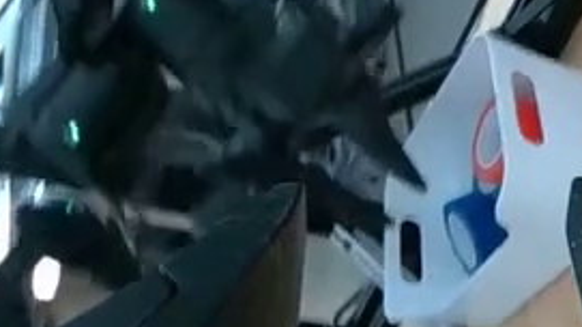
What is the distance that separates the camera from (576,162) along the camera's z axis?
39.6cm

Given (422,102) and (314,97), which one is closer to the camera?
(314,97)

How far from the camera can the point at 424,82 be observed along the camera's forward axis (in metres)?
0.52

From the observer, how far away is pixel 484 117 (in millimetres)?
488

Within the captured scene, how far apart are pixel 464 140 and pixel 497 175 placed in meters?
0.06

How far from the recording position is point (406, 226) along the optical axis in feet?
1.87

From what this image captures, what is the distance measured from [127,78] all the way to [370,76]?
0.454ft

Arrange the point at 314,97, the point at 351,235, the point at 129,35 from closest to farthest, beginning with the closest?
1. the point at 314,97
2. the point at 129,35
3. the point at 351,235

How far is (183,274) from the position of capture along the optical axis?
7.7 centimetres

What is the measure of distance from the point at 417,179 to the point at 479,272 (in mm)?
70

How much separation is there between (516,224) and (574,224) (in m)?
0.30

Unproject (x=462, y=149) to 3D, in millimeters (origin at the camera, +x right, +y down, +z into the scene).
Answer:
(131, -11, 521)

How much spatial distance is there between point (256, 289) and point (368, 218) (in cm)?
54.9

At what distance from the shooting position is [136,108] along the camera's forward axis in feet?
1.35

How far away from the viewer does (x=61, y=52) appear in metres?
0.41

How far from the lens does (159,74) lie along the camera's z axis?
416mm

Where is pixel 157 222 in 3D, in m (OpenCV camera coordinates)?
(-0.108, 0.047, 0.600)

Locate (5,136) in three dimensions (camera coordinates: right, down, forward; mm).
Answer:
(-219, -22, 566)

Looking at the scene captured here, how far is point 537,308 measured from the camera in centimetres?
46.9

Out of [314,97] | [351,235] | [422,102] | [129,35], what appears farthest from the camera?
[351,235]

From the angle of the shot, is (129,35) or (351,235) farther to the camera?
(351,235)

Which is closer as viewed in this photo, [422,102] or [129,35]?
[129,35]
